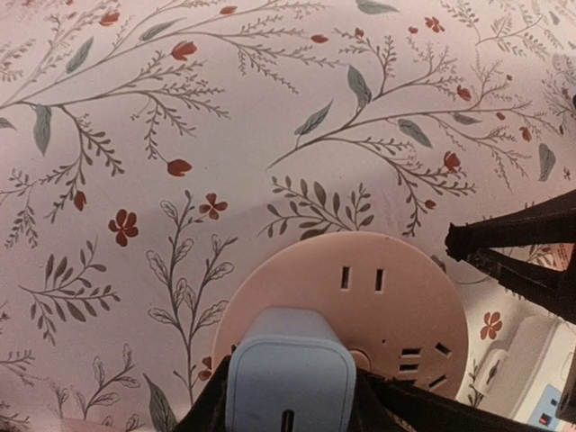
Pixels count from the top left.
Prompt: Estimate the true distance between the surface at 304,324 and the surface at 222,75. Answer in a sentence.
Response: The distance from the surface at 304,324 to the surface at 222,75 is 13.5 centimeters.

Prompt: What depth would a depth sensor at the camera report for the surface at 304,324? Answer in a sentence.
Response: In this image, the depth of the surface at 304,324 is roughly 7.5 centimeters.

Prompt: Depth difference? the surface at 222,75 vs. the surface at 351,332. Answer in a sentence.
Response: Along the depth axis, the surface at 222,75 lies beyond the surface at 351,332 by 5.2 centimeters.

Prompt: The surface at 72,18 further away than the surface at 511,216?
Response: yes

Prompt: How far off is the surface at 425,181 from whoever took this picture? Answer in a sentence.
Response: The picture puts the surface at 425,181 at a depth of 14.8 centimeters.

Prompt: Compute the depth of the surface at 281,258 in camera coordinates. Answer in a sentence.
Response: The camera sees the surface at 281,258 at a depth of 10.6 centimeters.

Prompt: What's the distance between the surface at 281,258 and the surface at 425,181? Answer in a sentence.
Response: Measured point to point, the surface at 281,258 and the surface at 425,181 are 9.1 centimeters apart.

